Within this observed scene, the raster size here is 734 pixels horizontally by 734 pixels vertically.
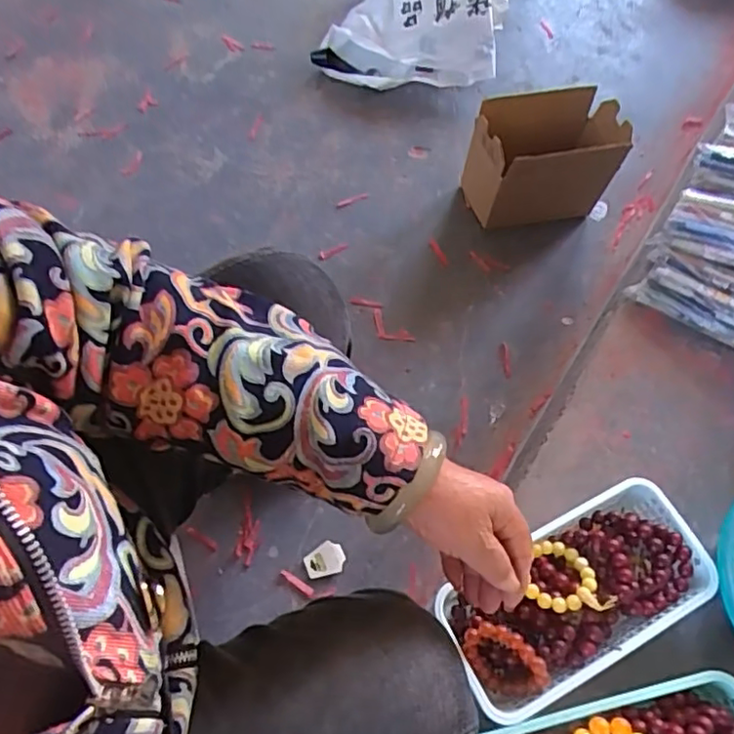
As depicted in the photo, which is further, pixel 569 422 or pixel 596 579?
pixel 569 422

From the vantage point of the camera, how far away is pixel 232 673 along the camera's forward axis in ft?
1.29

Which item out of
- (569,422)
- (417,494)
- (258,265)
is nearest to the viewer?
(417,494)

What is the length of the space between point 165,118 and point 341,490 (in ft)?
3.46

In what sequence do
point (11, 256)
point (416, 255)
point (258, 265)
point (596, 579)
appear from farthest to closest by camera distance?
point (416, 255), point (596, 579), point (258, 265), point (11, 256)

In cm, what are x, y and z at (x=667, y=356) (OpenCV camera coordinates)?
(35.7, -1.2, 70.6)

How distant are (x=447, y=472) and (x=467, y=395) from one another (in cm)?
53.0

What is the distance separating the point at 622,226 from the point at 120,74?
105.6 cm

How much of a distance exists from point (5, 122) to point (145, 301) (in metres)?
1.05

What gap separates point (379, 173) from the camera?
41.93 inches

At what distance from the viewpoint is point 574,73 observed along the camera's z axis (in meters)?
1.18

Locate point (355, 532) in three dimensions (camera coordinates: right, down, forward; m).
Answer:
(-0.015, 0.225, 0.807)

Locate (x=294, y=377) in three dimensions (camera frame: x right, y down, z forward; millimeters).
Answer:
(-44, 6, 358)

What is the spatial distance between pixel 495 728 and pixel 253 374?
0.40 metres

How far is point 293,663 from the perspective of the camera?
37.5cm

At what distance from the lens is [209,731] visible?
0.36 m

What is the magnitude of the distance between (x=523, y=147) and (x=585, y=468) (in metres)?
0.57

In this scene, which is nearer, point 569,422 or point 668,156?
point 569,422

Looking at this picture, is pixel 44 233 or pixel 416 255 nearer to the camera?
pixel 44 233

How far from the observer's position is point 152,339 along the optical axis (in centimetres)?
34.1

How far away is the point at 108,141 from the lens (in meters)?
1.11

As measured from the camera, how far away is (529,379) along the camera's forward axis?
917 millimetres

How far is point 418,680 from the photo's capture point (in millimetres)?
355
